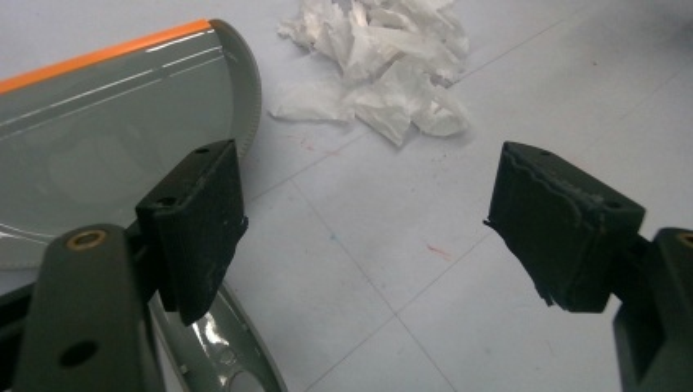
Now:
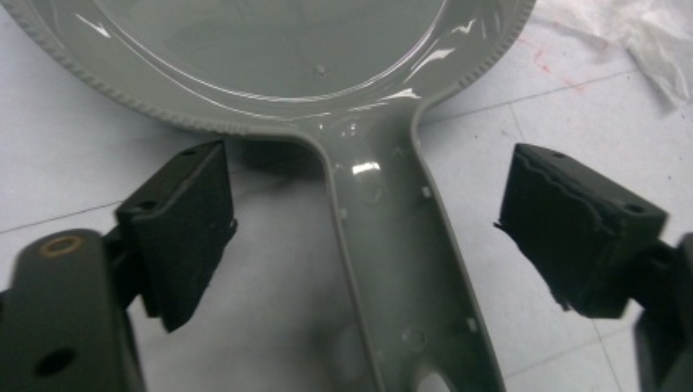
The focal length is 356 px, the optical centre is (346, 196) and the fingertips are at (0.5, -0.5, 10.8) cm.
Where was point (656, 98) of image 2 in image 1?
[389, 144]
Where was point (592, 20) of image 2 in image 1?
[329, 111]
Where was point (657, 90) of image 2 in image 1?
[387, 139]
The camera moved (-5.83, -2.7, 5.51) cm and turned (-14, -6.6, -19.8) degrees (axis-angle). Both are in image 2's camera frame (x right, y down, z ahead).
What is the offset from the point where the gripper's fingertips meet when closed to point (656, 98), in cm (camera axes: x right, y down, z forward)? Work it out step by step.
In image 1: (389, 144)
Lens distortion: small
With the camera's turn undone = (389, 144) rotated by (14, 6.6, 19.8) degrees = (467, 77)
Shift in x = 467 - 656 = -189 px
Pixels from centre = 467 - 346 = 121 px
Depth = (focal length * move right - pixels from centre * move ahead) / shift = (356 * (-5.83) - 121 * 5.51) / (-189) = (-2075.48 - 666.71) / (-189) = -2742.19 / (-189) = 14.5 cm
Right of the camera = (x - centre x) * depth / focal length = (656 - 346) * 14.5 / 356 = 12.6 cm
Down from the camera = (y - centre y) * depth / focal length = (98 - 196) * 14.5 / 356 = -4.0 cm
Offset = (right, down, depth) - fingertips = (12.6, -4.0, 14.5) - (0.5, -0.5, 10.8) = (12.1, -3.5, 3.7) cm
Between the fingers? no
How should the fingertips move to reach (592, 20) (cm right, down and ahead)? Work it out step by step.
In image 1: (329, 111)
Lens distortion: small
With the camera's turn undone = (329, 111) rotated by (14, 6.6, 19.8) degrees = (419, 19)
Shift in x = 419 - 592 = -173 px
Pixels from centre = 419 - 346 = 73 px
Depth = (focal length * move right - pixels from centre * move ahead) / shift = (356 * (-5.83) - 73 * 5.51) / (-173) = (-2075.48 - 402.23) / (-173) = -2477.71 / (-173) = 14.3 cm
Right of the camera ≈ 10.0 cm
Down from the camera ≈ -7.2 cm
Offset = (right, down, depth) - fingertips = (10.0, -7.2, 14.3) - (0.5, -0.5, 10.8) = (9.5, -6.7, 3.5) cm
Between the fingers? no
